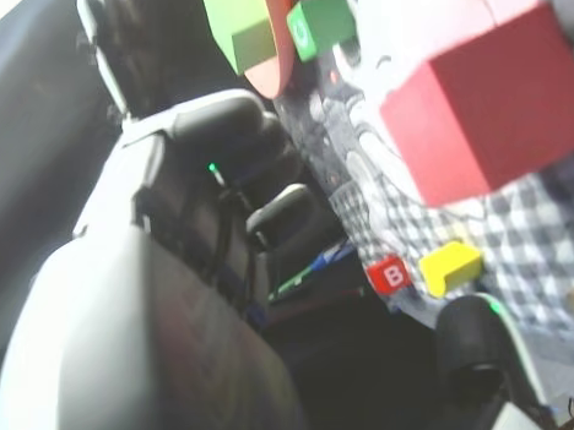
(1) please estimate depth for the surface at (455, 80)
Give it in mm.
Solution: about 120 mm
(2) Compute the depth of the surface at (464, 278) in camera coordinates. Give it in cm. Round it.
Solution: about 22 cm
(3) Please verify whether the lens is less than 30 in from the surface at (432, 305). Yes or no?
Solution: yes
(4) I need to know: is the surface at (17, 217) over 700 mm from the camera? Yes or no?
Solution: no
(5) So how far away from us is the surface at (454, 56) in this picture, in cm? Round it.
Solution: about 12 cm
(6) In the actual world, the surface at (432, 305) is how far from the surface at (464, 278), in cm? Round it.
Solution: about 11 cm
